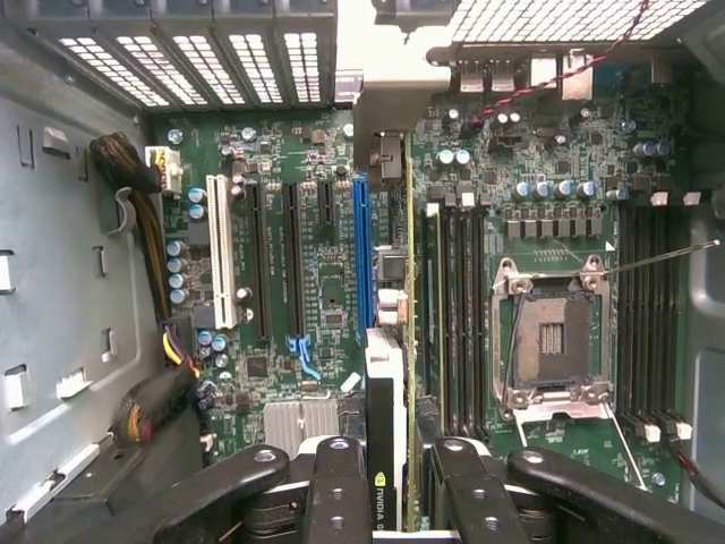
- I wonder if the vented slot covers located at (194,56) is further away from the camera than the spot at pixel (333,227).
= No.
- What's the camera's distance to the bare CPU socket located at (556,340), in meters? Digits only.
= 0.279
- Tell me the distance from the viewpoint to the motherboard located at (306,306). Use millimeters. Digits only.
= 269
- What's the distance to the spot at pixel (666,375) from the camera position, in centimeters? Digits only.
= 28.2
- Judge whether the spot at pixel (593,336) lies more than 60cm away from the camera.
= No.
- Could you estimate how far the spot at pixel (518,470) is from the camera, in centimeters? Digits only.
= 9.6
